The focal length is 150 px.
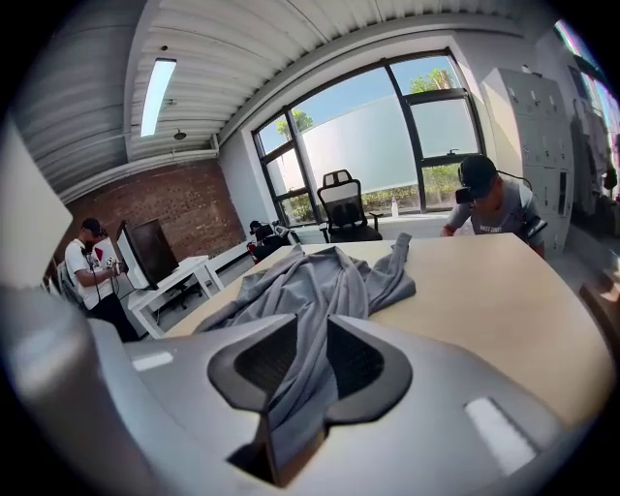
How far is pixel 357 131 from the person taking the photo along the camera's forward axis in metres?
1.673

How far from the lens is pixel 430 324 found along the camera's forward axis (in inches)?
7.23

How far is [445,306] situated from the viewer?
197mm

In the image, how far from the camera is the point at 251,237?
336.9 centimetres

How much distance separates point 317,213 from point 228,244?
2190 mm

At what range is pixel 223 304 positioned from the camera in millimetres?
404

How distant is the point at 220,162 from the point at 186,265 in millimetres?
2912

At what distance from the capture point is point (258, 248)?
7.010 feet

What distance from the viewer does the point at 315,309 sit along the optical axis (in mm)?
261

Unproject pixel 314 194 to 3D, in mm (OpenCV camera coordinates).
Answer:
(-14, -858, 2409)

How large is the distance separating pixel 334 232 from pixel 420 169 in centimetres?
136.8

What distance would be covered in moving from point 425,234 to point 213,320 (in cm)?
206.0

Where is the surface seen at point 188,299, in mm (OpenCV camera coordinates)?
(-2225, 973, 1993)

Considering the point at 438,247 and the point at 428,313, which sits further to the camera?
the point at 438,247

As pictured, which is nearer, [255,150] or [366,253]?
[366,253]

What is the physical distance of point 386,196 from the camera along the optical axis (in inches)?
75.08

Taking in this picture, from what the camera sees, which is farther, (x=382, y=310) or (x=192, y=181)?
(x=192, y=181)
